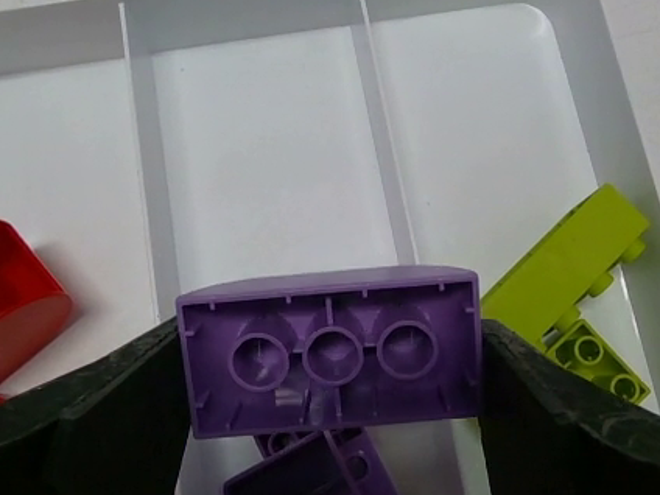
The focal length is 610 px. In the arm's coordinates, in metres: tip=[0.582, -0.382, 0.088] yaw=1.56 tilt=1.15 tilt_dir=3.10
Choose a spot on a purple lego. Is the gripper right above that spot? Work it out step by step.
Purple lego: at (375, 346)
Where the gripper would land: (333, 331)
Gap right in the image ~ 0.009 m
Gap up in the image ~ -0.007 m
Image right, in the arm's axes = (cos(yaw), sin(yaw)) = (cos(1.56), sin(1.56)) = (0.011, 1.000)
Image up, in the arm's axes = (-sin(yaw), cos(yaw)) = (-1.000, 0.011)
Move = gap right * image right + gap up * image up = 0.009 * (0.011, 1.000) + (-0.007) * (-1.000, 0.011) = (0.007, 0.009) m
New position = tip + move = (0.582, -0.382) + (0.007, 0.009) = (0.589, -0.373) m
Length of the move = sqrt(0.007**2 + 0.009**2) = 0.011 m
Lined up (within 0.02 m)? 0.011 < 0.02, so yes
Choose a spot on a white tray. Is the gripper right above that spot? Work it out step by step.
White tray: at (330, 117)
Where the gripper would land: (333, 331)
Gap right in the image ~ -0.001 m
Gap up in the image ~ 0.089 m
Image right, in the arm's axes = (cos(yaw), sin(yaw)) = (cos(1.56), sin(1.56)) = (0.011, 1.000)
Image up, in the arm's axes = (-sin(yaw), cos(yaw)) = (-1.000, 0.011)
Move = gap right * image right + gap up * image up = -0.001 * (0.011, 1.000) + 0.089 * (-1.000, 0.011) = (-0.089, 0.000) m
New position = tip + move = (0.582, -0.382) + (-0.089, 0.000) = (0.493, -0.382) m
Length of the move = sqrt((-0.089)**2 + 0.000**2) = 0.089 m
Lined up (within 0.02 m)? 0.089 >= 0.02, so no
